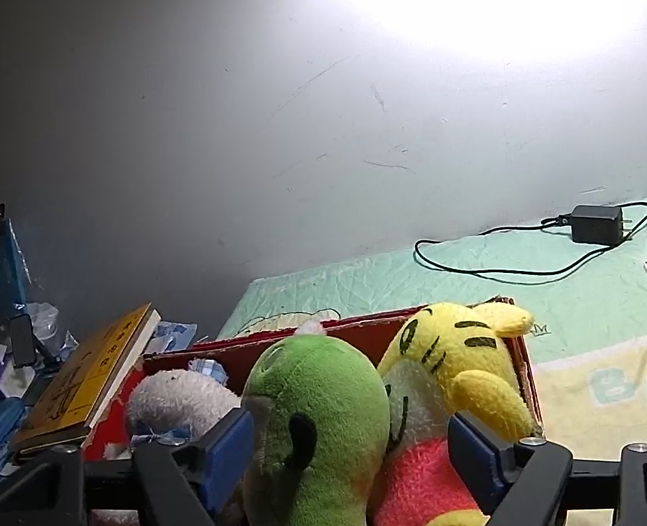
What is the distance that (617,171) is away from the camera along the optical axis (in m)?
0.602

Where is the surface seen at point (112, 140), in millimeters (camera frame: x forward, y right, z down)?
(710, -330, -194)

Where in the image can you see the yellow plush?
(456, 371)

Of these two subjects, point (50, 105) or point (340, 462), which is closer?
point (340, 462)

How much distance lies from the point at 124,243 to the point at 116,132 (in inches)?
7.45

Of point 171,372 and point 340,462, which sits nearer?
point 340,462

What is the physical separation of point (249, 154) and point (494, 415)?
22.45 inches

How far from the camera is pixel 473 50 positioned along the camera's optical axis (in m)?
0.574

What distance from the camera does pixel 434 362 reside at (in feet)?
0.760

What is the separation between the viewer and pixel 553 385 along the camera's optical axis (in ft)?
1.255

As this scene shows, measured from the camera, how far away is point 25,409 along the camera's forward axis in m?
0.673

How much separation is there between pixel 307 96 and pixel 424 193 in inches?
8.20

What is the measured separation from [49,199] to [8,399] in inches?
13.74

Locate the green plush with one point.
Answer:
(324, 430)

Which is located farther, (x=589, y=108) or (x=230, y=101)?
(x=230, y=101)

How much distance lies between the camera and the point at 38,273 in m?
0.851

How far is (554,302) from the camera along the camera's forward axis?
1.588ft

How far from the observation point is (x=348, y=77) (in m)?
0.619

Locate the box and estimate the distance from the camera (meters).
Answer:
(526, 371), 0.237 meters

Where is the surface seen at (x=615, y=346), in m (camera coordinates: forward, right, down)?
(0.393, 0.268, 0.074)
